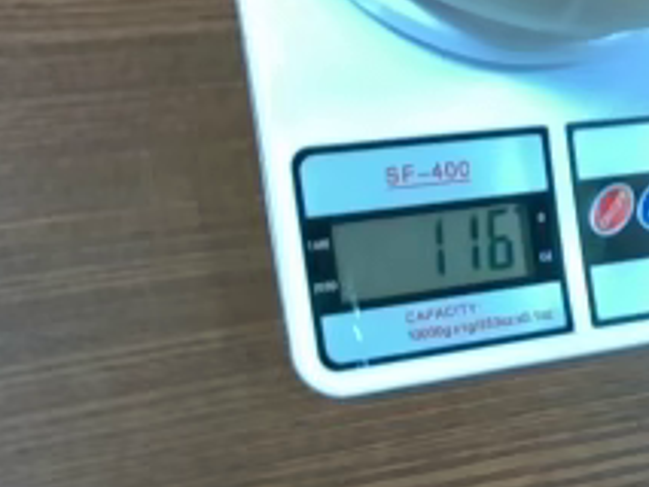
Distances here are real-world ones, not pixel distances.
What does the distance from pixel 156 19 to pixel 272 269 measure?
72 mm

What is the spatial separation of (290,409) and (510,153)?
0.287 feet

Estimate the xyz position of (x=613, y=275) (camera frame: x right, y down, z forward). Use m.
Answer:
(0.078, 0.008, 0.260)

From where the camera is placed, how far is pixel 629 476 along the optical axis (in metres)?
0.266

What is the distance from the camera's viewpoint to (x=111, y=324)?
10.25 inches

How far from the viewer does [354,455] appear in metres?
0.260

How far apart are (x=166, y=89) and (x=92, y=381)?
0.252 feet

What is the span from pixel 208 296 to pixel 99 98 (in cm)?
5.7

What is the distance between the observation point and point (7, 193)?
0.264m

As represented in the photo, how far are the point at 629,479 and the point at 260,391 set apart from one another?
105 millimetres

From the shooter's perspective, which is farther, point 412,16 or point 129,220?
point 129,220

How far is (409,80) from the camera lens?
25.7 cm

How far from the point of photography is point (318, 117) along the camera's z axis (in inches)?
9.97

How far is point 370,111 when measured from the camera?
255 millimetres

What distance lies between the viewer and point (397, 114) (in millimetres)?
255

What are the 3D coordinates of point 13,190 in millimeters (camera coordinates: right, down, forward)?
(-74, -12, 264)

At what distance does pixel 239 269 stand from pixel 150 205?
0.027 m

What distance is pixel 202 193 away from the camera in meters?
0.269

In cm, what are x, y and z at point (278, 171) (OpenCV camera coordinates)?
(-1.0, -1.7, 25.1)
